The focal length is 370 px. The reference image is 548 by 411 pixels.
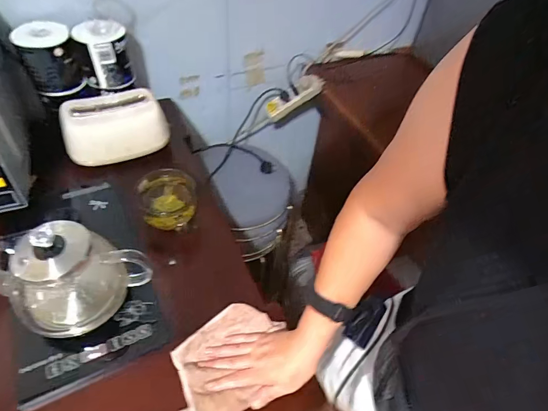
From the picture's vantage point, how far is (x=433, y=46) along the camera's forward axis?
108.8cm

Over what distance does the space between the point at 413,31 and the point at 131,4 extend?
0.750 meters

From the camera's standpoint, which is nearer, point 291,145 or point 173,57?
point 173,57

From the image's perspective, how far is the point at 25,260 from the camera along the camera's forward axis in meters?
0.431

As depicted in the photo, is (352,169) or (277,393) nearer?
(277,393)

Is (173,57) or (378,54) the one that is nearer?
(173,57)

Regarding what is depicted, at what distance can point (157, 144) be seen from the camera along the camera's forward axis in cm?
74.5

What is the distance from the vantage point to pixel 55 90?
727 mm

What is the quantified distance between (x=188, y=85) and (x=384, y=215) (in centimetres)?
69.9

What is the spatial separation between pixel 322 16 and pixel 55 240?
2.291ft

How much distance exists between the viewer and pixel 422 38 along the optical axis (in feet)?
3.442

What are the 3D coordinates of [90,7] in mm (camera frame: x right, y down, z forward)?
(-354, -383, 707)

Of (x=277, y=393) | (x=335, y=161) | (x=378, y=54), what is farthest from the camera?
(x=335, y=161)

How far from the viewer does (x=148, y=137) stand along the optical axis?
2.395 ft

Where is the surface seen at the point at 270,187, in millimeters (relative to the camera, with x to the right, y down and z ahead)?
(-8, -46, 923)

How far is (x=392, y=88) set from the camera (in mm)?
1111

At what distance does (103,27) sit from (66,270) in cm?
50.5

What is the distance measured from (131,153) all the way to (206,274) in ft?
0.950

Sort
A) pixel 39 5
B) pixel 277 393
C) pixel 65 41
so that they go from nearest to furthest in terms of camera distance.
pixel 277 393 → pixel 65 41 → pixel 39 5

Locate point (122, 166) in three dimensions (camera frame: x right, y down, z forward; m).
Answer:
(-0.307, -0.080, 0.744)

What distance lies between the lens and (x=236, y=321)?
56.3cm

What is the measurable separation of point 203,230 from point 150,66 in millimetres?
496

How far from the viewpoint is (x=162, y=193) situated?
0.659 metres
